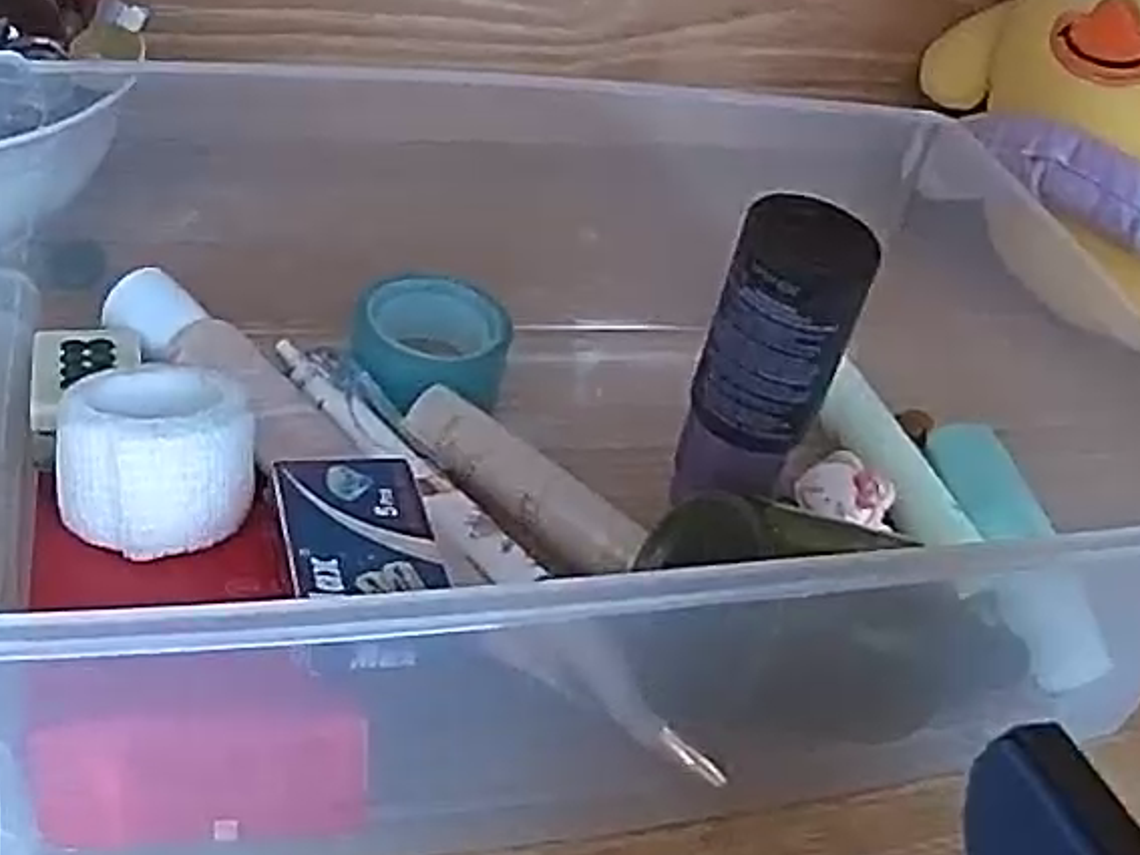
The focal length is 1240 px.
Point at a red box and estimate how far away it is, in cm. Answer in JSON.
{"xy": [194, 775], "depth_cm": 16.9}
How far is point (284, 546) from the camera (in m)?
0.220
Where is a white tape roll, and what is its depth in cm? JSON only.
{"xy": [157, 457], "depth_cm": 21.2}
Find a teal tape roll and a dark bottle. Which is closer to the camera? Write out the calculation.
Teal tape roll: at (435, 343), depth ≈ 30.8 cm
Dark bottle: at (787, 343), depth ≈ 21.6 cm
Depths: 21.6 < 30.8
Closer to the camera: dark bottle
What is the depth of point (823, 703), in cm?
19.8
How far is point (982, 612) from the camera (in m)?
0.189
